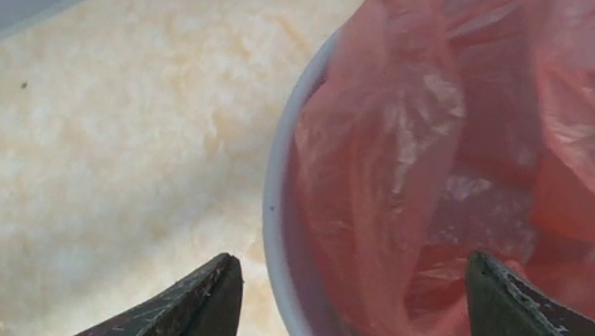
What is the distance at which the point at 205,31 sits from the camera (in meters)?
0.584

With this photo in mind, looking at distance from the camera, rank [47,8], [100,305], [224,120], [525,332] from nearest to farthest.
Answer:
1. [525,332]
2. [100,305]
3. [224,120]
4. [47,8]

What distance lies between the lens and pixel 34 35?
1.956 ft

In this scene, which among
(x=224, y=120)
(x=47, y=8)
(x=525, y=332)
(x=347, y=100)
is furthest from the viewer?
(x=47, y=8)

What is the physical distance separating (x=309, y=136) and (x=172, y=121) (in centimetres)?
34.8

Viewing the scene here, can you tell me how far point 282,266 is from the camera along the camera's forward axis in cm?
22.1

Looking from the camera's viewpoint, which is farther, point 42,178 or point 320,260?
point 42,178

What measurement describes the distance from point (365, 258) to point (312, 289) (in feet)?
0.082

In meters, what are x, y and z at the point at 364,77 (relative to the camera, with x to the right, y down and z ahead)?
(0.024, -0.033, 0.202)

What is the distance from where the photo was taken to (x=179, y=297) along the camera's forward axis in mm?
112

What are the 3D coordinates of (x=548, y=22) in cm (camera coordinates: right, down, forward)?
(8.8, -5.1, 18.9)

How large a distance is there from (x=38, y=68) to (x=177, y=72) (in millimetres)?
135

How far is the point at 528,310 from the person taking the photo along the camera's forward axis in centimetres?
9.7

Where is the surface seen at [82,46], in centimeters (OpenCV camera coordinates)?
(-21.0, -12.0, 58.8)

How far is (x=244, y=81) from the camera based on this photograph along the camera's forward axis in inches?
22.07

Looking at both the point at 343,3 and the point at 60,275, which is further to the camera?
the point at 343,3

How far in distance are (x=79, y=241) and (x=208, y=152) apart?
13.6 cm

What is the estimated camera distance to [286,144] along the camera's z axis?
0.786 ft

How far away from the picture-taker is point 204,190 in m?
0.524

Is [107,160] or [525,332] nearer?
[525,332]

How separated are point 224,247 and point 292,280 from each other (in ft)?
0.958

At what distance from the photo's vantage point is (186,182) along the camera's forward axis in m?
0.528

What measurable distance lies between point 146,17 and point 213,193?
20.5 centimetres
